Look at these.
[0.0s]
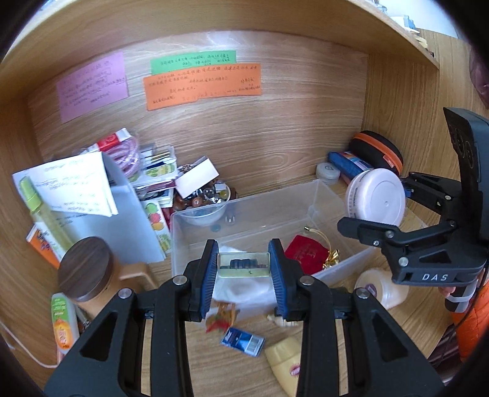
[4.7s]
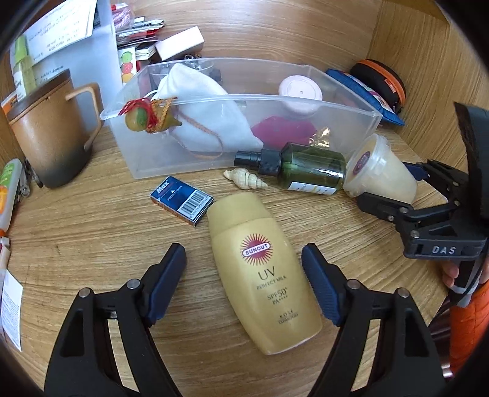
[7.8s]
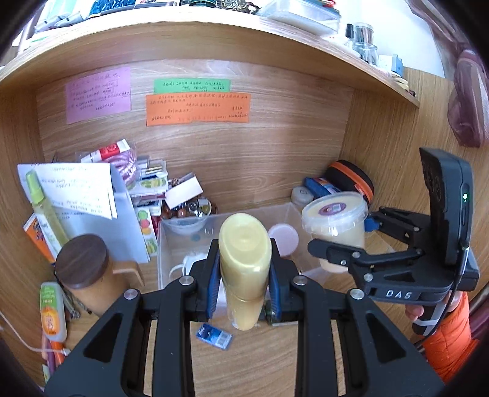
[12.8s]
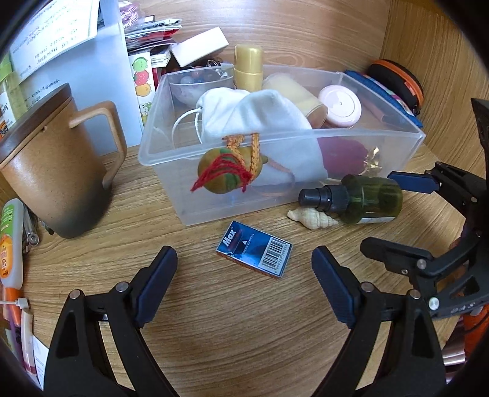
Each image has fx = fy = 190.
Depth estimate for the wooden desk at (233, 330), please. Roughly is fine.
96 mm
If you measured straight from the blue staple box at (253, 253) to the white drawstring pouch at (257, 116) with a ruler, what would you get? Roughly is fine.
85 mm
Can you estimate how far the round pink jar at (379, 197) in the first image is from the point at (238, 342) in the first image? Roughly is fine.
217 mm
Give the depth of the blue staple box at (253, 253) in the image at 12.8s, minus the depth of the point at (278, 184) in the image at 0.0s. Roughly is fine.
-326 mm
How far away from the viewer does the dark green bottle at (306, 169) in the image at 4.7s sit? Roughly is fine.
143 mm
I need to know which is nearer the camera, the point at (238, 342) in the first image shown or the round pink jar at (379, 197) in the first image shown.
the round pink jar at (379, 197) in the first image shown
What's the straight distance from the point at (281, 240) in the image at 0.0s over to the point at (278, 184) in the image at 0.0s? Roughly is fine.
174 mm
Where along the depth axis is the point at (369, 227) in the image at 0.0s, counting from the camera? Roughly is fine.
120 mm
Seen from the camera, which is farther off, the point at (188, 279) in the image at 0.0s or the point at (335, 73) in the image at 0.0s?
the point at (335, 73) in the image at 0.0s
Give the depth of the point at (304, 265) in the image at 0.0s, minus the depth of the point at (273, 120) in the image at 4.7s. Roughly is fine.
100 mm
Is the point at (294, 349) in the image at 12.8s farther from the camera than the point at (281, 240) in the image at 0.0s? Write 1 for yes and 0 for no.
0
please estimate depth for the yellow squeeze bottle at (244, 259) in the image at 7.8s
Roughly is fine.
90 mm
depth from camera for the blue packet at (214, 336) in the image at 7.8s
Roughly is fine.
205 mm
